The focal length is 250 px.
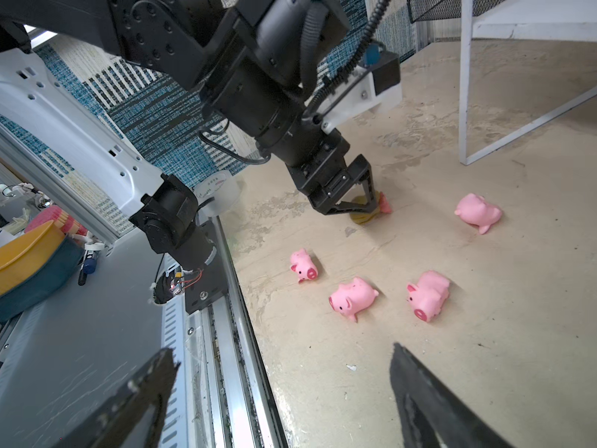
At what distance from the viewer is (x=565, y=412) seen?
7.29 inches

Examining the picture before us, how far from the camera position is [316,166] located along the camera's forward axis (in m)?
0.259

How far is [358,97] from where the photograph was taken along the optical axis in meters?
0.250

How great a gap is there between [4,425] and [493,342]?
2.172 ft

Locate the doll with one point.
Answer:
(365, 219)

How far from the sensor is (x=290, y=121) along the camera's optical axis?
23.7cm

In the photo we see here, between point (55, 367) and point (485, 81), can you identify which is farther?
point (485, 81)

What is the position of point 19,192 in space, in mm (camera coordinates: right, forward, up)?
(-1003, 838, 105)

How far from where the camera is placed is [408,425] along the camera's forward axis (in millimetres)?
86

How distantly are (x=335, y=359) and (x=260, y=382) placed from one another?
0.285 ft

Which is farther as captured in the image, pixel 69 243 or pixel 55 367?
pixel 69 243

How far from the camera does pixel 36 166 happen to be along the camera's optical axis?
519mm

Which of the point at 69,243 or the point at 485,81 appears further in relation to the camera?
the point at 69,243

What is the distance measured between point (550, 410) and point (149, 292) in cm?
51.7

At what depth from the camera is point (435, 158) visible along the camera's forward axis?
0.396 meters

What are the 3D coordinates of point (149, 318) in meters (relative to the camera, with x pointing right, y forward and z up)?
(-0.246, 0.402, -0.145)

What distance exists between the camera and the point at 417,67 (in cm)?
63.6

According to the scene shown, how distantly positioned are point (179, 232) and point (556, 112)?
21.50 inches
